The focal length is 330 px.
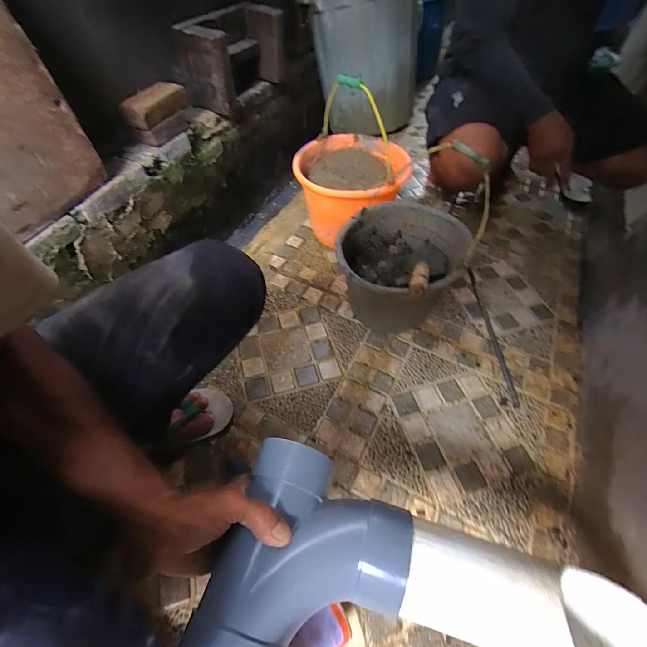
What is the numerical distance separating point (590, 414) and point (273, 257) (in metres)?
0.819

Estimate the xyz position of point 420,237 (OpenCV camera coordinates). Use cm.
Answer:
(23.5, -20.9, 78.6)

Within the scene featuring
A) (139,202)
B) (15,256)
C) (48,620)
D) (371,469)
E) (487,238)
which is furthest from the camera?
(487,238)

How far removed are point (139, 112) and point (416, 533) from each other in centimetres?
104.0

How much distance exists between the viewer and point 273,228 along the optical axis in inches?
41.11

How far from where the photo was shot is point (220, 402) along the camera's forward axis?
2.119 ft

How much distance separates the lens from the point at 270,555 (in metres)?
0.317

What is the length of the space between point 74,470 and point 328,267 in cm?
72.0

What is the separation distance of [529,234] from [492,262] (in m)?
0.190

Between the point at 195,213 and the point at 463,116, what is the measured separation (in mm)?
835

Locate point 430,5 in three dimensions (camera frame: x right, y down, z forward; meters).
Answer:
(0.505, -1.497, 1.531)

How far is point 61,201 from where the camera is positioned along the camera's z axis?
2.306 ft

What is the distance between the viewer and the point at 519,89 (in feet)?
2.624

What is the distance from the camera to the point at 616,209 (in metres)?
0.994

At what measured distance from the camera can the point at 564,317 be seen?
0.826m

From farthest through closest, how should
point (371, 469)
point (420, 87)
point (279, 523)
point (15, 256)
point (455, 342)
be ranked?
1. point (420, 87)
2. point (455, 342)
3. point (371, 469)
4. point (279, 523)
5. point (15, 256)

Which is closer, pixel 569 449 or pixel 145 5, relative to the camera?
pixel 569 449

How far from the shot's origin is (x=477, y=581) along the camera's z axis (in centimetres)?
31.1

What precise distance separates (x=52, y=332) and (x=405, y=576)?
1.483ft

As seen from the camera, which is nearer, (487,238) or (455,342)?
(455,342)

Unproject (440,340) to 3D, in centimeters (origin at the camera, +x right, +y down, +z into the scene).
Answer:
(27.9, 4.2, 77.4)

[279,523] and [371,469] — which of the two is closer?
[279,523]

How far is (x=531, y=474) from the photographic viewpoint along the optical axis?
60.3cm
